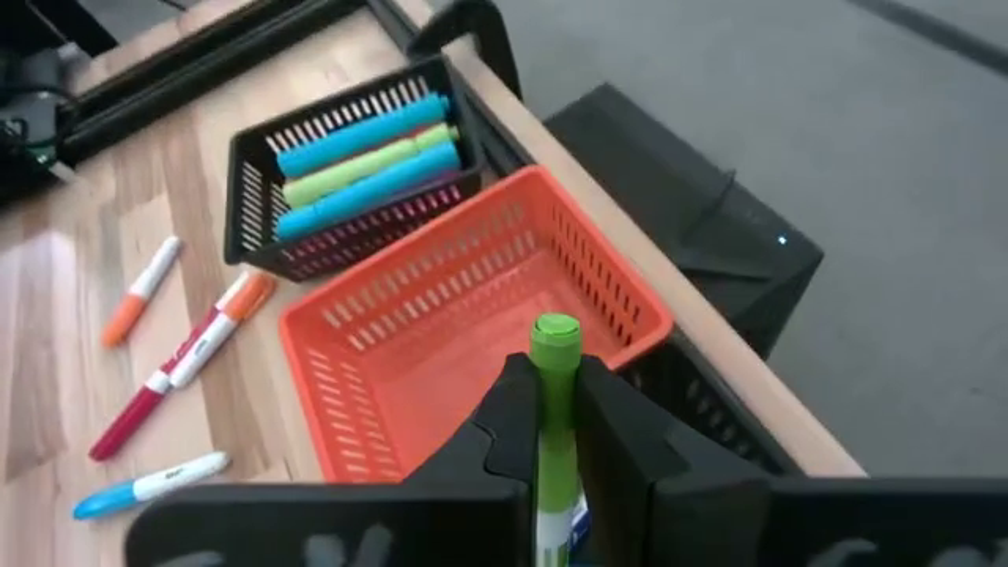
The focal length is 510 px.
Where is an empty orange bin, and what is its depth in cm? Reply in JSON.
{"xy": [471, 340], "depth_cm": 28.0}
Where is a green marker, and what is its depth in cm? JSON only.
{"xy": [553, 413], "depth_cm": 9.9}
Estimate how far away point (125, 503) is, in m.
0.27
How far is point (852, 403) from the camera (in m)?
0.99
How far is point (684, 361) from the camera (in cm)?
20.2
